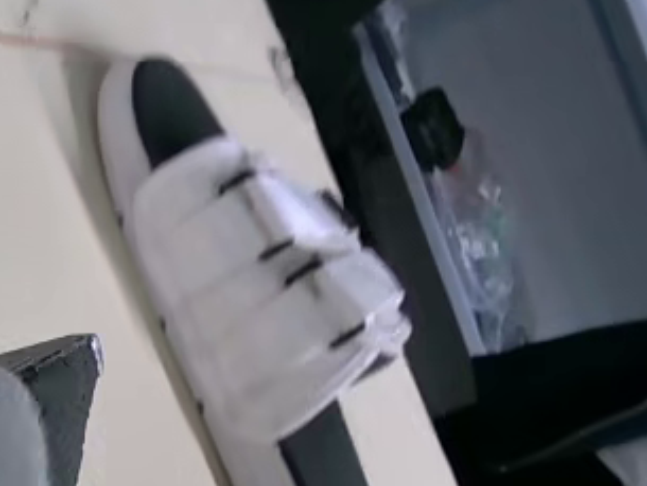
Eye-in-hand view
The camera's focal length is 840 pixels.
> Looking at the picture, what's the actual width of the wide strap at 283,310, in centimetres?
10 cm
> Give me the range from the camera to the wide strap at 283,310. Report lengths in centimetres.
30 cm
